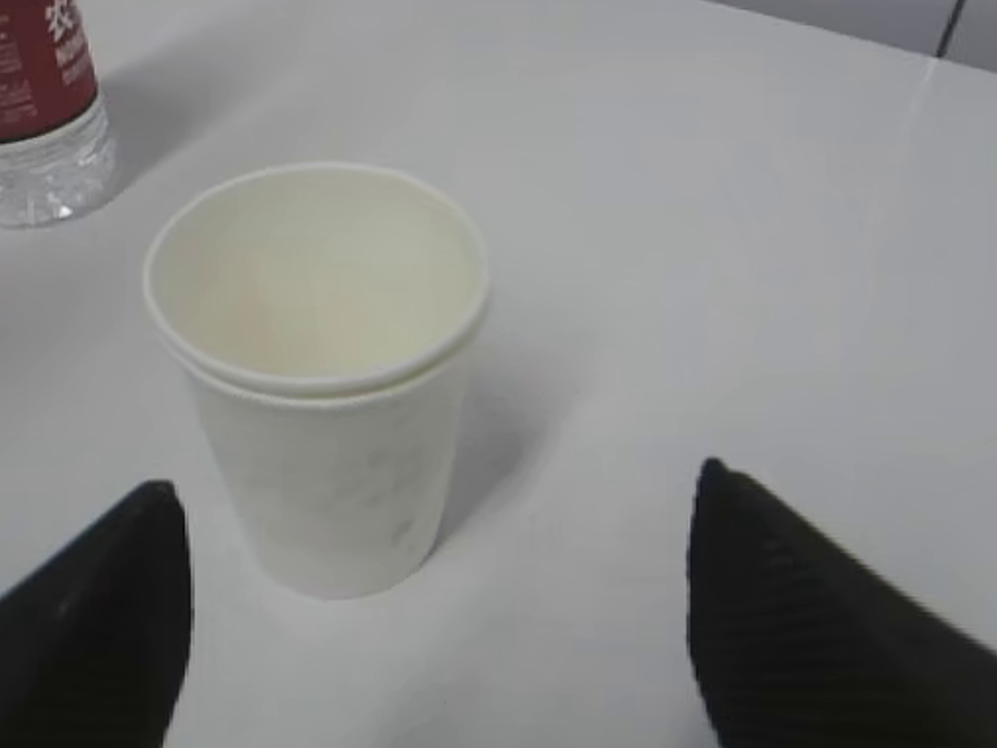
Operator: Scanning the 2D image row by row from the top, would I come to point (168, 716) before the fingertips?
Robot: no
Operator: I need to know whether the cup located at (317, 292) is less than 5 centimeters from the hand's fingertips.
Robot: no
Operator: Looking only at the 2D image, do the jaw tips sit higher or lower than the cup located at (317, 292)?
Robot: lower
